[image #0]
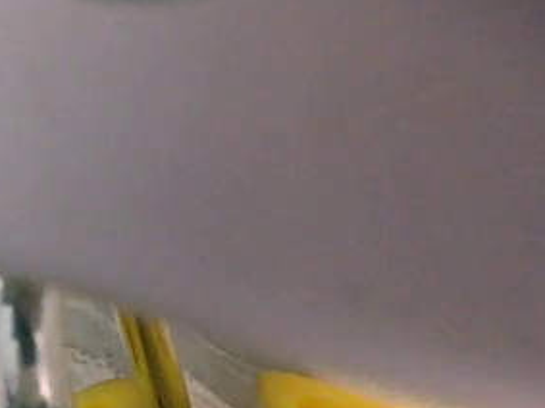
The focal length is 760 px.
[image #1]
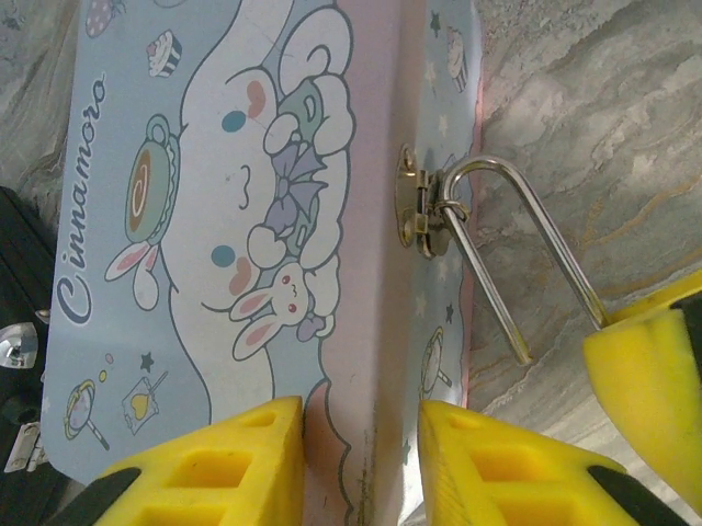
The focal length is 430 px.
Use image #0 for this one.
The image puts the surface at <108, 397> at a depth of 8.4 centimeters.
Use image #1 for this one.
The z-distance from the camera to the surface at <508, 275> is 14.1 centimeters.
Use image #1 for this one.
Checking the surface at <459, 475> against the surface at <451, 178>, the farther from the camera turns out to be the surface at <451, 178>.
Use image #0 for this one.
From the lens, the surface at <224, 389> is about 10.4 centimeters away.
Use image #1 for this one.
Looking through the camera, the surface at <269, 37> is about 10.2 centimeters away.
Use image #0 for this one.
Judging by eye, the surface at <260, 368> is 9.9 centimeters from the camera.
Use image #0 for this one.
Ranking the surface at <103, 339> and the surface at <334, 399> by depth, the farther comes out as the surface at <103, 339>.
